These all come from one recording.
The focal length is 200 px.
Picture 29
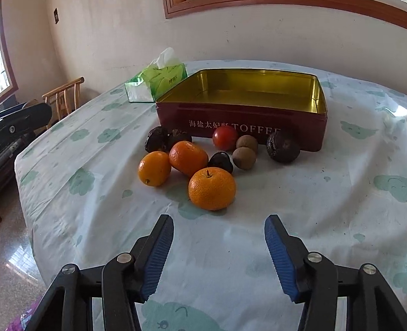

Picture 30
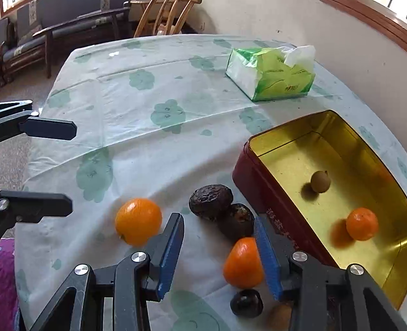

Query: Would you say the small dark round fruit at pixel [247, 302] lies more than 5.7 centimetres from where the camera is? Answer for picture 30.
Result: Yes.
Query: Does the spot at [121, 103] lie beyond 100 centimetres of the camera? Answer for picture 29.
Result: No.
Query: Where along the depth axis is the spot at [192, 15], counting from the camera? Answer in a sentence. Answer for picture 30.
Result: From where the picture was taken, the spot at [192, 15] is about 185.7 centimetres away.
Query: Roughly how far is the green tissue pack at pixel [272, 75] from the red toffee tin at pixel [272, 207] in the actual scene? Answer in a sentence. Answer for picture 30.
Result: The estimated distance from the red toffee tin at pixel [272, 207] to the green tissue pack at pixel [272, 75] is 20.5 centimetres.
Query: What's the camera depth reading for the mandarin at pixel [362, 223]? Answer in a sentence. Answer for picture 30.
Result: Looking through the camera, the mandarin at pixel [362, 223] is about 15.6 centimetres away.
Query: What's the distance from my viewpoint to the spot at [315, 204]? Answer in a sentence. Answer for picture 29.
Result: From where the picture was taken, the spot at [315, 204] is about 16.0 centimetres away.
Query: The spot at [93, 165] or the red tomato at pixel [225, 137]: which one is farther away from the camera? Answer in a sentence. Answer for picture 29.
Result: Between the spot at [93, 165] and the red tomato at pixel [225, 137], the greater distance from the camera belongs to the spot at [93, 165].
